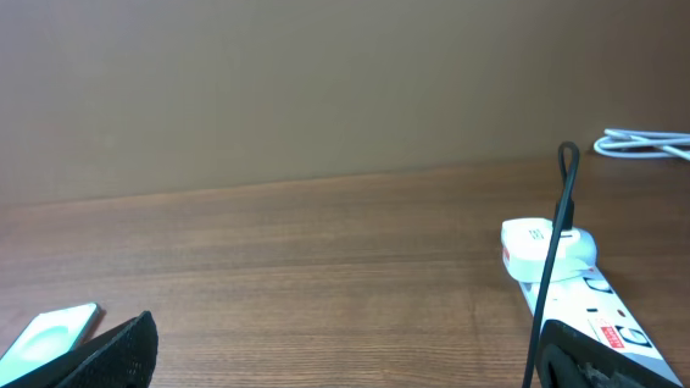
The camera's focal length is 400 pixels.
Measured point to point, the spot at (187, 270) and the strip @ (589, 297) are 407 mm apart.
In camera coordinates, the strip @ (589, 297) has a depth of 304 mm.
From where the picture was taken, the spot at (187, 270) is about 463 mm away.
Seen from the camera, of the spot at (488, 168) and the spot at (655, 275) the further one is the spot at (488, 168).
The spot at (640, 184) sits 487 mm from the camera.
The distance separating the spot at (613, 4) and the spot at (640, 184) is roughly 235 mm.
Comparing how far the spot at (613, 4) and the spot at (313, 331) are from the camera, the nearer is the spot at (313, 331).
